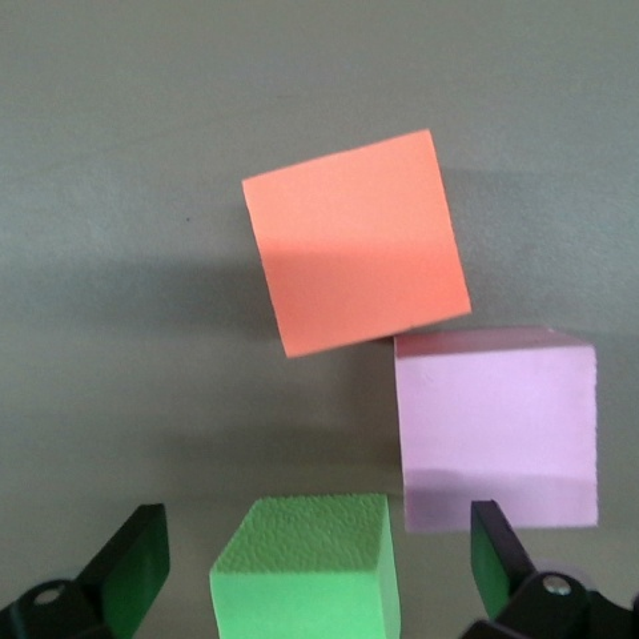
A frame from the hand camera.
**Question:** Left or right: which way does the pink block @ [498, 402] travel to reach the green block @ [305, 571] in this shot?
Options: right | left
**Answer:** left

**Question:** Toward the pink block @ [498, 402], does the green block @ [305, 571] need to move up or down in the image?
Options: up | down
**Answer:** up

